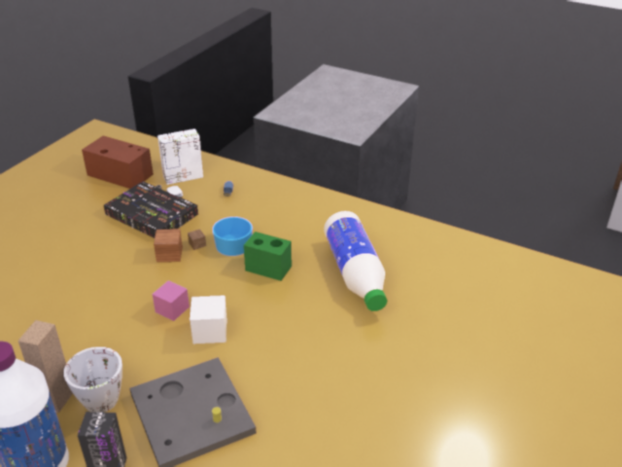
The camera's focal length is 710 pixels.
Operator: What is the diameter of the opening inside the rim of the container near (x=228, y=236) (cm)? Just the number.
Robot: 6
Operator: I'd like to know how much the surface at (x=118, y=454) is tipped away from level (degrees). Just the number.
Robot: 89
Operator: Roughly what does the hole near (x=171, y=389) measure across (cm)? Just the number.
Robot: 3
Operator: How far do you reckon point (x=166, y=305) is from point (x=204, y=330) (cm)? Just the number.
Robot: 7
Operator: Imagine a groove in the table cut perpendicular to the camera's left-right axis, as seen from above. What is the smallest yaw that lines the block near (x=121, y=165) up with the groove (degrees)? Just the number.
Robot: 64
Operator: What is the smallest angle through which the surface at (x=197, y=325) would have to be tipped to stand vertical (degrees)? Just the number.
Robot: 0
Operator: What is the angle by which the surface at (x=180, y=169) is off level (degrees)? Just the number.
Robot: 90
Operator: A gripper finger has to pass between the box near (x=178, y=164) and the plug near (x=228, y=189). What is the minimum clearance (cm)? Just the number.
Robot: 5
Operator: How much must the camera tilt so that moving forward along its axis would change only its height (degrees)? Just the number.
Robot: 53
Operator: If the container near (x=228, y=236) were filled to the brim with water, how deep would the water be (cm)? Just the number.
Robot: 3
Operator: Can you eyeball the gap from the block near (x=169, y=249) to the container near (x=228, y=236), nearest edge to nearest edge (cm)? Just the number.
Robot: 5
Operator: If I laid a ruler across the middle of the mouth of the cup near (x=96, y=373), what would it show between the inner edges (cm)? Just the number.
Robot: 6
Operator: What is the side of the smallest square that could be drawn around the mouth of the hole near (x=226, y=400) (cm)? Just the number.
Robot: 2
